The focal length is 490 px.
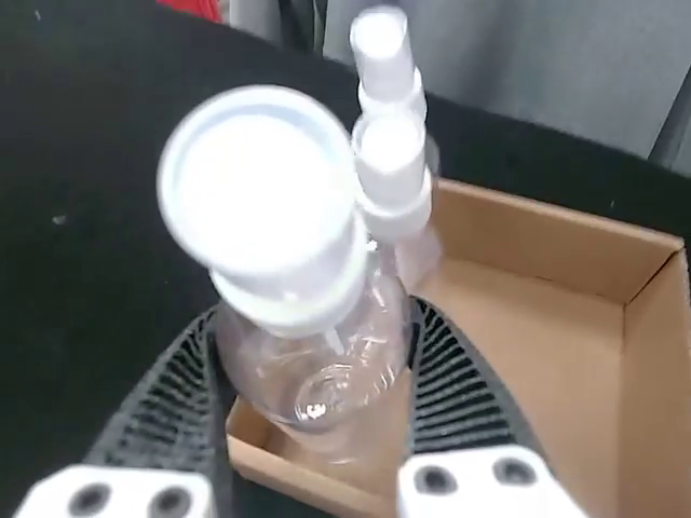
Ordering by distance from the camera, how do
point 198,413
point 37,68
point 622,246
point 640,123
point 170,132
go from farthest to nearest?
point 640,123 → point 37,68 → point 170,132 → point 622,246 → point 198,413

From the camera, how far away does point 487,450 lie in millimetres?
83

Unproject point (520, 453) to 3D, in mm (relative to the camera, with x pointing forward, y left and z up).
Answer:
(82, -30, -33)

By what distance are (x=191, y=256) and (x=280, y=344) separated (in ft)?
0.665

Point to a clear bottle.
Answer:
[314, 378]

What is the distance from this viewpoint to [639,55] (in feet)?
1.560

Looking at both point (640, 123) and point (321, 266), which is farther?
point (640, 123)

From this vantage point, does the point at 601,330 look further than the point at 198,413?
Yes

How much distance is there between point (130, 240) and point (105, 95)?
0.506ft

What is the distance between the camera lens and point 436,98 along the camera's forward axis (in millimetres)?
370

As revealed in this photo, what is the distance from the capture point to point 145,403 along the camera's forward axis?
3.54 inches

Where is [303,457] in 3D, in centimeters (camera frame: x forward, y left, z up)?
(22.4, 1.6, -9.3)

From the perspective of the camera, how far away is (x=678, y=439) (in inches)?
6.85

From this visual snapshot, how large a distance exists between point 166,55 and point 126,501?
1.355 feet

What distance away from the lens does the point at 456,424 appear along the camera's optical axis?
91mm

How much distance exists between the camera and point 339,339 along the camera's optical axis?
0.103 m

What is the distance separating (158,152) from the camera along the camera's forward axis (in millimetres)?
341

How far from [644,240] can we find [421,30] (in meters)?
0.406
